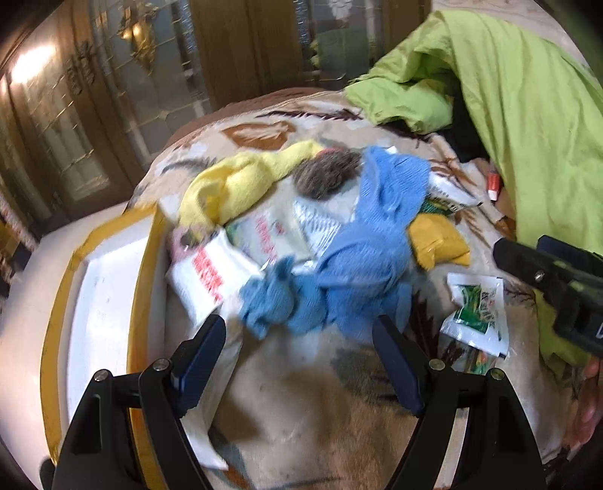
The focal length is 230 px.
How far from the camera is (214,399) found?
14.0 centimetres

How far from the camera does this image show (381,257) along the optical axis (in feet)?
0.444

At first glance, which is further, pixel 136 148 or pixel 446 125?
pixel 136 148

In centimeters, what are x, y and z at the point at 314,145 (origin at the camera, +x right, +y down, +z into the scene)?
(1.9, -14.2, 27.6)

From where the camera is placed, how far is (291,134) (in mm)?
348

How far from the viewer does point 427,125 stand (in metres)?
0.298

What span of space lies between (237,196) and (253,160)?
0.044 meters

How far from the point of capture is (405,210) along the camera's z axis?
0.182 metres

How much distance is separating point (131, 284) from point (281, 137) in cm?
30.5

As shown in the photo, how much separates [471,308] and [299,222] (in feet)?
0.550

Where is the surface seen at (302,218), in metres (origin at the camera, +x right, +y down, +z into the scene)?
(0.003, -0.033, 0.206)

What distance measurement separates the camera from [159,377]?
0.062 m

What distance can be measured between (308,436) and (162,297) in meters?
0.162

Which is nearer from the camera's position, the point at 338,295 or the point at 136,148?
the point at 338,295

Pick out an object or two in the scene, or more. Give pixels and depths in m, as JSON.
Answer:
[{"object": "blue towel", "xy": [358, 260], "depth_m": 0.138}, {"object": "leaf-patterned blanket", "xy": [301, 396], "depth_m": 0.142}, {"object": "grey fuzzy ball", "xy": [324, 173], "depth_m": 0.230}, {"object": "yellow towel", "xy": [233, 185], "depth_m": 0.228}]

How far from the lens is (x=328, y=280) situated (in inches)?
5.81

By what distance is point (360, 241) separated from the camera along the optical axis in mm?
141

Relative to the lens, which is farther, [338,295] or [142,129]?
[142,129]
